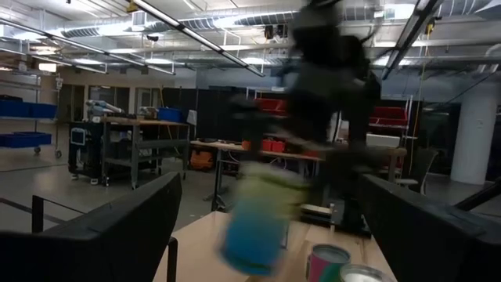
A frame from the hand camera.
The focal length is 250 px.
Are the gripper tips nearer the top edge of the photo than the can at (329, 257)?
Yes.

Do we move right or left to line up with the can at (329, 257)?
Pretty sure it's right.

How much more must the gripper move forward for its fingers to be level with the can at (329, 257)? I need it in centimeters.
Roughly 22.7cm.

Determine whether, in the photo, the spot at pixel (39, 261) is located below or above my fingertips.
In the photo, the spot at pixel (39, 261) is below the fingertips.

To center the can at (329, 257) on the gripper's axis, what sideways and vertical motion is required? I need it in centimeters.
You'd move 11.6cm right and 25.9cm down.

